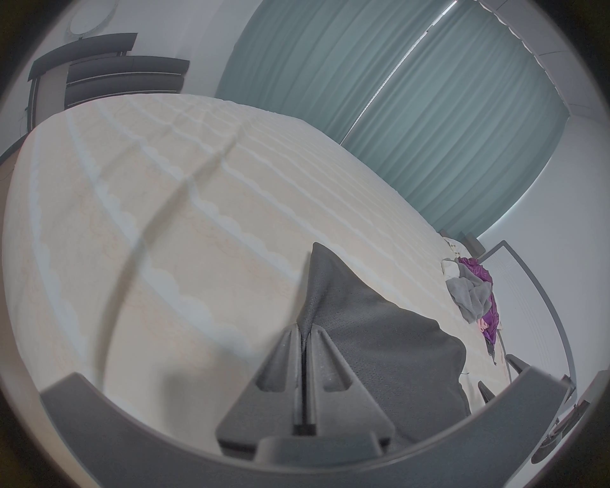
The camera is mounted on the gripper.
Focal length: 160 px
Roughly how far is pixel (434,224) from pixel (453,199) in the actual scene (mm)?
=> 323 millimeters
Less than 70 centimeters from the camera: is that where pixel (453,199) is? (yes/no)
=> no
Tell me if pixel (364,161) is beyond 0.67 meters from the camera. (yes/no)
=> yes
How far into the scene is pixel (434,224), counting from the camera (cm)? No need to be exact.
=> 140 centimeters
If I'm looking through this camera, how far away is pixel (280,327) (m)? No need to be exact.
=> 0.11 meters
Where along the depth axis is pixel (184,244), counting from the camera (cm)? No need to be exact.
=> 11 centimeters
